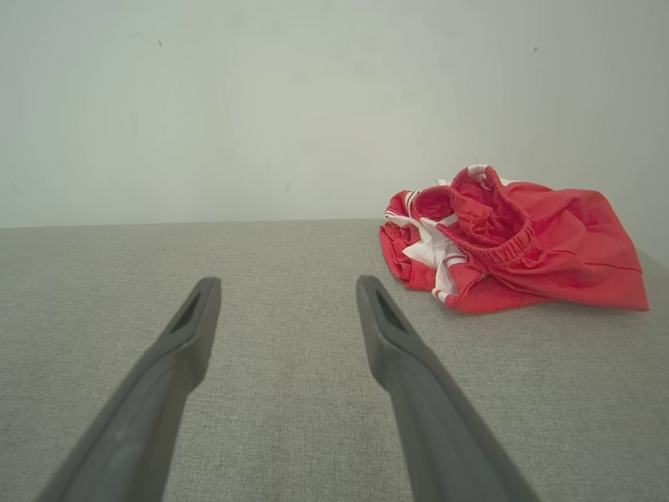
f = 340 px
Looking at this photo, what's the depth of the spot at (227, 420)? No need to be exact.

Roughly 8 in from the viewpoint.

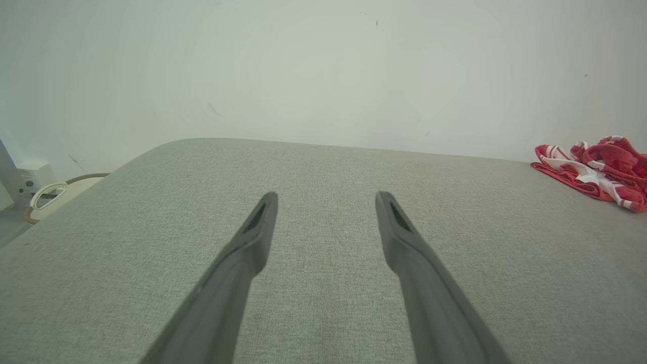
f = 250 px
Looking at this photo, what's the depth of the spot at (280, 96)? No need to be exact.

Roughly 24 in from the viewpoint.

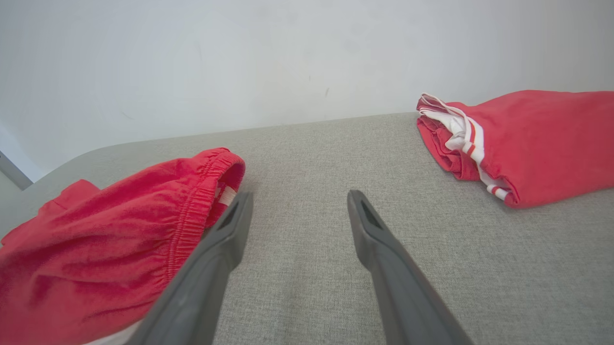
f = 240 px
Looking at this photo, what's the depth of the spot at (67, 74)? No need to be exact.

Roughly 23 in from the viewpoint.

